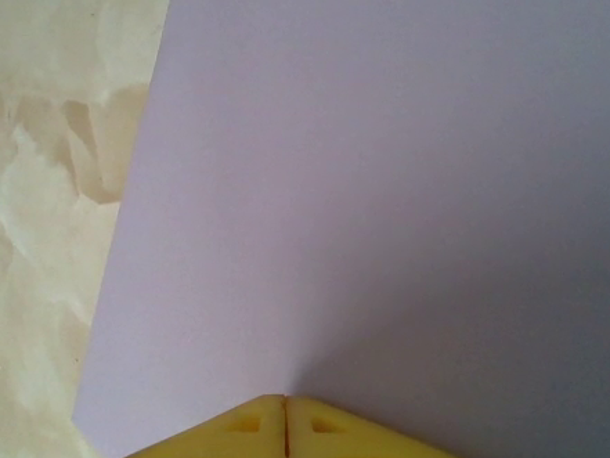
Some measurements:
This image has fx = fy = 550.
- Depth estimate for pixel (24, 22), please. Roughly is fine.
- around 13 cm
- Which is the far one, pixel (325, 425) or pixel (35, 80)?
- pixel (35, 80)
- Guess how far pixel (518, 347) is from the lens. Roughly is fine.
- around 7 cm
- Distance between pixel (446, 44) and pixel (24, 22) please
Roughly is fine.
- around 10 cm
- How far is pixel (35, 80) located from pixel (325, 425)? Roughly is fine.
- around 10 cm
- From this vantage point, how far off is pixel (446, 44)? Roughly is fine.
- around 7 cm
